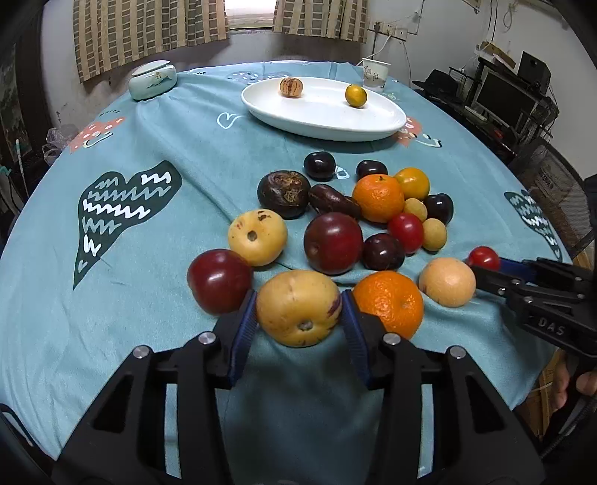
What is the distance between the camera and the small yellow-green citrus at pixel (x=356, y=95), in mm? 331
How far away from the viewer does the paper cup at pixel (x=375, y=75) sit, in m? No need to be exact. 0.43
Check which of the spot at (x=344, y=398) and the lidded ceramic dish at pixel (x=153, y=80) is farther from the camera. lidded ceramic dish at pixel (x=153, y=80)
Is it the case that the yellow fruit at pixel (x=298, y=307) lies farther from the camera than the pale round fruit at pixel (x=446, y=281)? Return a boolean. false
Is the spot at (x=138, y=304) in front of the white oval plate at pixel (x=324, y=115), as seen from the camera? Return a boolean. true
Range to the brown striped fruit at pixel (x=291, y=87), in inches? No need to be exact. 13
